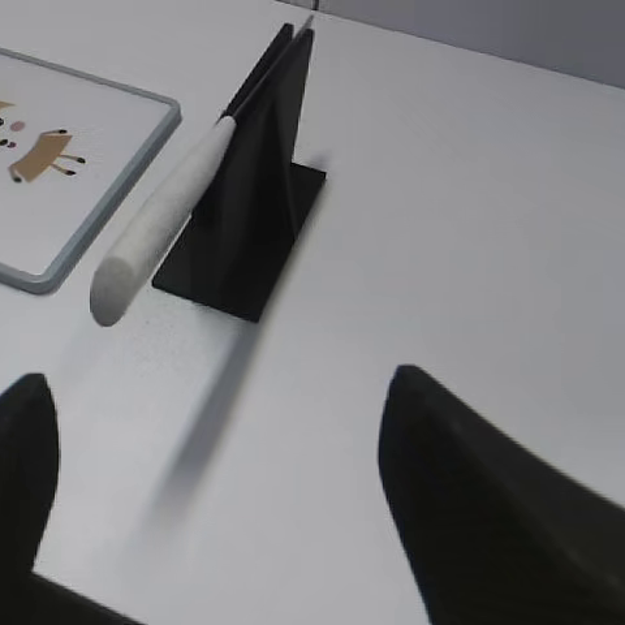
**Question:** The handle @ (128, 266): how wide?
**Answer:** 2.0 cm

